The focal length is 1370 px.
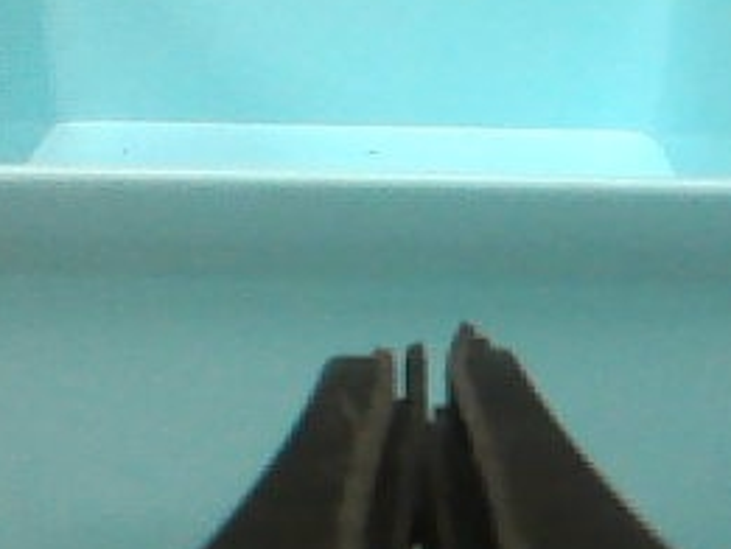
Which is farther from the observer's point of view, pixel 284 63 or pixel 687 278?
pixel 284 63

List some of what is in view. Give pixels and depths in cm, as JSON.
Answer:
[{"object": "blue box", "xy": [331, 326], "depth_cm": 19.4}]

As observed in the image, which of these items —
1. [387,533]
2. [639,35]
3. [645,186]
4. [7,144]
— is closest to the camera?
[387,533]

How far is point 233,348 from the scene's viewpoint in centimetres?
19.6

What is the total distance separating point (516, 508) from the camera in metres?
0.091

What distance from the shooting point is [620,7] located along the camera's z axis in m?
0.484

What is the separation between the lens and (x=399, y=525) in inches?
4.42

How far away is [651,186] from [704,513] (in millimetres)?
56

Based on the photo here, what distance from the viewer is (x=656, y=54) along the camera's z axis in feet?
1.591

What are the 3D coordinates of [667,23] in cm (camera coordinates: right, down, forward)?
(10.7, -8.8, 47.5)

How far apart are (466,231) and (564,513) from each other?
9.6 cm

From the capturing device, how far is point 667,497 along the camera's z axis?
0.207 metres

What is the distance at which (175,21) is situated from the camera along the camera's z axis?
491 millimetres

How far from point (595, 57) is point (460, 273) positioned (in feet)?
1.056

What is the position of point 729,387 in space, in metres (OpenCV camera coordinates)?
(0.052, 0.016, 0.197)

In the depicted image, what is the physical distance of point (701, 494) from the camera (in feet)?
0.676

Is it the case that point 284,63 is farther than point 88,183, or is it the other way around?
point 284,63
